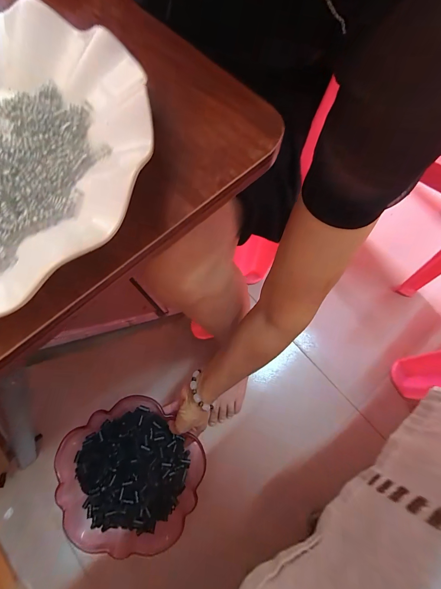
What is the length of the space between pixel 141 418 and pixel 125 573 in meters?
0.34

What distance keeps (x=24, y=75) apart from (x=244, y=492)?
70.3cm

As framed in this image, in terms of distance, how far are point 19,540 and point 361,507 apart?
65.9cm

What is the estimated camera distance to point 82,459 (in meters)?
0.49

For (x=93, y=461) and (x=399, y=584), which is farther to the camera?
(x=93, y=461)

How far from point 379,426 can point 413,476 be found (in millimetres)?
475

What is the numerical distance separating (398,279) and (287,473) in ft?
1.69

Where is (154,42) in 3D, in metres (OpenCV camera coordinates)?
(-0.043, -0.165, 0.178)

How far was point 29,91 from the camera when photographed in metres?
0.15

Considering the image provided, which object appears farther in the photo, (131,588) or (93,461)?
(131,588)

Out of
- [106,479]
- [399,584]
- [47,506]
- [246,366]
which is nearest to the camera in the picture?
[399,584]

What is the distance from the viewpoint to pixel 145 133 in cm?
13.2

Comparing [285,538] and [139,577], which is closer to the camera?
[285,538]

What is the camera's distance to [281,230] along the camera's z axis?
0.35m

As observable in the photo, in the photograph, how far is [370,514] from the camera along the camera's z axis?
0.597 feet

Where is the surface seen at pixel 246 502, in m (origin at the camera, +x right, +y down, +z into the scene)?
(0.053, 0.428, 0.563)

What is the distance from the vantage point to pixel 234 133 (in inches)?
6.19

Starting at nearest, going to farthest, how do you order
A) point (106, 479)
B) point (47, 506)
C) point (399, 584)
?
point (399, 584) → point (106, 479) → point (47, 506)

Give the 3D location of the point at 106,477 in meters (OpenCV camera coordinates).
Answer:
(-0.201, 0.323, 0.483)

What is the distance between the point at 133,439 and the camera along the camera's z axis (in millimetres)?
498

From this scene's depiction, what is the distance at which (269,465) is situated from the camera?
56.1 centimetres

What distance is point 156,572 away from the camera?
559 mm

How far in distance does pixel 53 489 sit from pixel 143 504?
227 millimetres
